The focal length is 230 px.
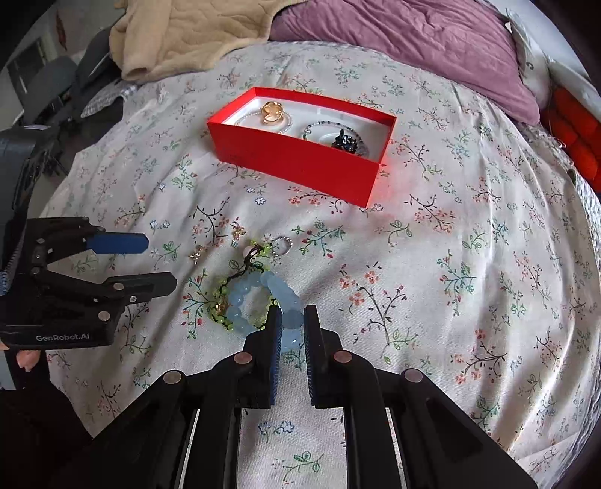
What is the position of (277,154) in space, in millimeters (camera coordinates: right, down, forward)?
(-16, -94, 205)

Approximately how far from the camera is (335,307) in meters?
0.16

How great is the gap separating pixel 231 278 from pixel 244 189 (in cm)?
9.1

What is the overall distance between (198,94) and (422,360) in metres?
0.53

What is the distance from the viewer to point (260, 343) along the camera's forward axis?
0.09 metres

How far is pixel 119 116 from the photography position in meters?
0.50

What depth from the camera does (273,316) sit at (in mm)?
108

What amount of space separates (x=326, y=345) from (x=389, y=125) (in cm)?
22.9

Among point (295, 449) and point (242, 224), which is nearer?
point (295, 449)

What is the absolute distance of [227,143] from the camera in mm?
220

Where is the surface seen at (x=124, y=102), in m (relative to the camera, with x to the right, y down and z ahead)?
(-0.578, -0.518, 0.494)

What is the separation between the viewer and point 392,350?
14.6 cm

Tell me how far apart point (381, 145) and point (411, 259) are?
11.4 centimetres

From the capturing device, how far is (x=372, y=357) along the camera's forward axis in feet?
0.47

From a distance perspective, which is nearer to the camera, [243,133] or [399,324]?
[399,324]

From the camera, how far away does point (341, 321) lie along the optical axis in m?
0.16

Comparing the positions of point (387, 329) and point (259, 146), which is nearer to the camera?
point (387, 329)

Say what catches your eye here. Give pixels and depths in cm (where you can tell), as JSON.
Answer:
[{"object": "beige blanket", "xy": [180, 34]}, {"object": "purple pillow", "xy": [394, 41]}, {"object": "pale blue bead bracelet", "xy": [259, 296]}, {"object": "red box", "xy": [300, 161], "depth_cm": 19.8}, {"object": "dark charm", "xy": [346, 143], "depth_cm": 18.8}, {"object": "dark chair", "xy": [49, 82]}]
